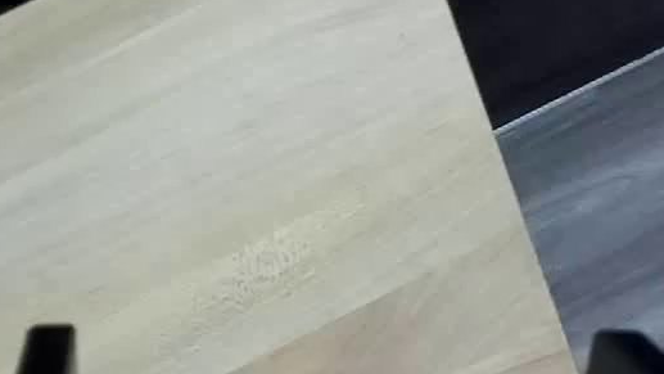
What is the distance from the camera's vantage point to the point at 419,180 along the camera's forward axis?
363 mm

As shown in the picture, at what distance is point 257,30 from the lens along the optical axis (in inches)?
13.15

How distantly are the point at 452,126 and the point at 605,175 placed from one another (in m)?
1.11

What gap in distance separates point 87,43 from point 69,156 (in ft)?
0.13

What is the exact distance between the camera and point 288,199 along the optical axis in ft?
1.14

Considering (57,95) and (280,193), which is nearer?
(57,95)

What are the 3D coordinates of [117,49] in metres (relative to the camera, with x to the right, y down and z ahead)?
(-0.073, -0.047, 0.319)

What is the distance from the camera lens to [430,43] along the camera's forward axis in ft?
1.17

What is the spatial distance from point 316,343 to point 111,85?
12.5 cm

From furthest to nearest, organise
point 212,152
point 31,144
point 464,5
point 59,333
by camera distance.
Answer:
point 464,5 → point 212,152 → point 31,144 → point 59,333

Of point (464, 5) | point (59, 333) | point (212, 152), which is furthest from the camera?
point (464, 5)

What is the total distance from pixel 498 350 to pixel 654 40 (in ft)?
3.64

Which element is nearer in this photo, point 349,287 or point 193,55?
point 193,55

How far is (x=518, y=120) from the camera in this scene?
4.466ft

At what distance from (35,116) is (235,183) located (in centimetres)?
7.5

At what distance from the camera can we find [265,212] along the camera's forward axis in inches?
13.60

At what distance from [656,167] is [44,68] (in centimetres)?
126.0

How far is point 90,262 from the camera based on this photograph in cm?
32.7

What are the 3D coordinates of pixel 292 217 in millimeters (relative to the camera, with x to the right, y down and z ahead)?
(-15, 11, 349)

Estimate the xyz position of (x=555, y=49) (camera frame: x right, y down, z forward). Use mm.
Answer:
(289, -180, 1356)

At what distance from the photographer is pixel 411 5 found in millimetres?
351

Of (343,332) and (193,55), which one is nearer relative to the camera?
(193,55)

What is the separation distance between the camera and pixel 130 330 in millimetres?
336
